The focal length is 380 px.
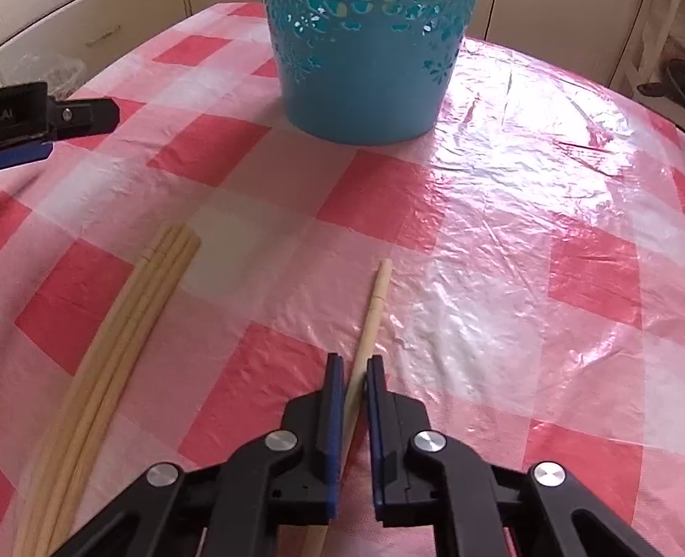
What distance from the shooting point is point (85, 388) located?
0.395 ft

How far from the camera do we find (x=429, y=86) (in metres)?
0.179

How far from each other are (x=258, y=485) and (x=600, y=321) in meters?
0.153

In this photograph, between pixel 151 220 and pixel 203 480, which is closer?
pixel 203 480

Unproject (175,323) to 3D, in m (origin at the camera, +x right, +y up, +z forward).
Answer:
(-0.066, -0.018, 0.141)

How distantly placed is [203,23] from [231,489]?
0.407 metres

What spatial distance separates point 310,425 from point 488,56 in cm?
33.4

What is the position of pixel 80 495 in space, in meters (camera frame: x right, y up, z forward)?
(-0.096, -0.078, 0.097)

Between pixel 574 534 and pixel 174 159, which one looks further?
pixel 174 159

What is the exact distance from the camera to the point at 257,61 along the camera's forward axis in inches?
10.33

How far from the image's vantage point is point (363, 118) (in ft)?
0.617

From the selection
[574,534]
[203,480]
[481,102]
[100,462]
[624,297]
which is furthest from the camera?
[481,102]

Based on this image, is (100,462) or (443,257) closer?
(100,462)

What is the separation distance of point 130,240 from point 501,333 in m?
0.170

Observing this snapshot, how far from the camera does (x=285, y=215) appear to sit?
0.173 metres

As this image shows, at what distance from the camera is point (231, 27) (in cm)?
30.4

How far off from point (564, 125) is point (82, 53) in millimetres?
1315

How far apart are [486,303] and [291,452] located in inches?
4.10

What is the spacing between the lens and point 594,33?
2.176 feet

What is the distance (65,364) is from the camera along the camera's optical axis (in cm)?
12.6

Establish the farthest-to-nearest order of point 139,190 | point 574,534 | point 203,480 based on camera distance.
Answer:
point 139,190 → point 203,480 → point 574,534

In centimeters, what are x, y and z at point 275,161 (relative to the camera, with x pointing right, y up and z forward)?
(-3.6, 6.2, 19.4)

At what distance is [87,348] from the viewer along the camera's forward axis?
131 mm
